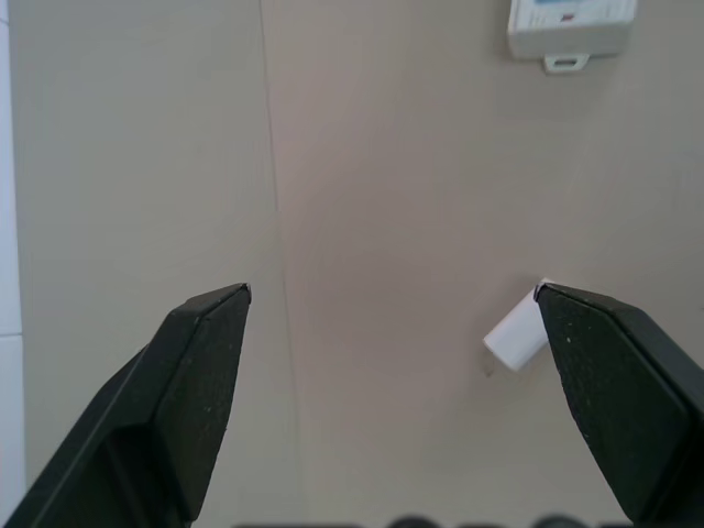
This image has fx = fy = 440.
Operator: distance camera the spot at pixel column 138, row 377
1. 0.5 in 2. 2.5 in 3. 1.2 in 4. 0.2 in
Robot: 2
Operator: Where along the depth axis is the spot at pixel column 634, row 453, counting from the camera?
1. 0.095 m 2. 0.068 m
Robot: 2
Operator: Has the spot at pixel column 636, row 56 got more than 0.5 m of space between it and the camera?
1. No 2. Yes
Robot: 1
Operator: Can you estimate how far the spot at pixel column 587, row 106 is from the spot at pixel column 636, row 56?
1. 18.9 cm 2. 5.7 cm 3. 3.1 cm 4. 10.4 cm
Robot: 3
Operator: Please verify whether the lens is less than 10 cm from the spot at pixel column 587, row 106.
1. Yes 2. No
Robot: 2
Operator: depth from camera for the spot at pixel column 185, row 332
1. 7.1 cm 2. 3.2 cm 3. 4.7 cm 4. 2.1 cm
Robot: 1
